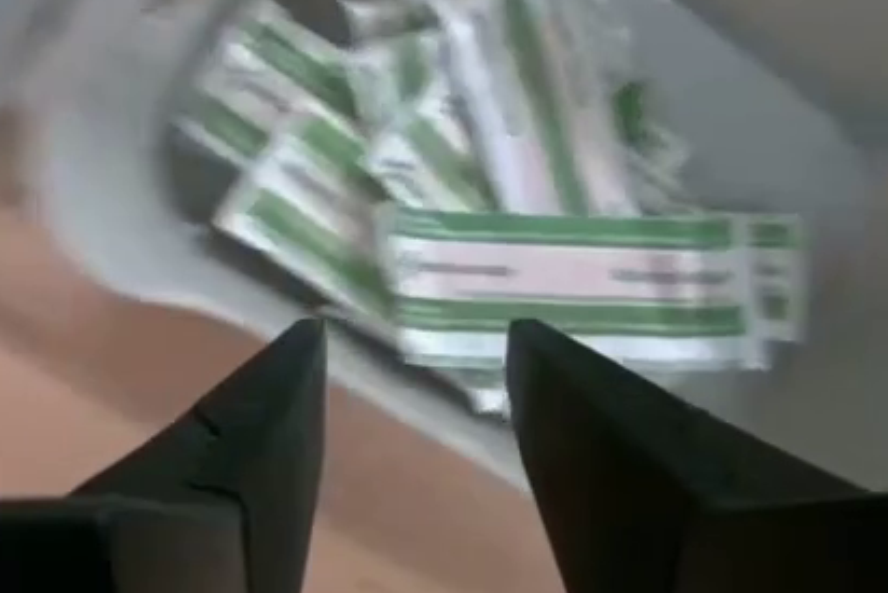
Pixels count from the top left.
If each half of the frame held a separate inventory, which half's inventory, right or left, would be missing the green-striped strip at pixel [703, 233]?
left

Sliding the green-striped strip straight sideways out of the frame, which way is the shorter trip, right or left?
right

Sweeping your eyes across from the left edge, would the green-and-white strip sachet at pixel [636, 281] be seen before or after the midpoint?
after

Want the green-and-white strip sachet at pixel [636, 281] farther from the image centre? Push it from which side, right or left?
left

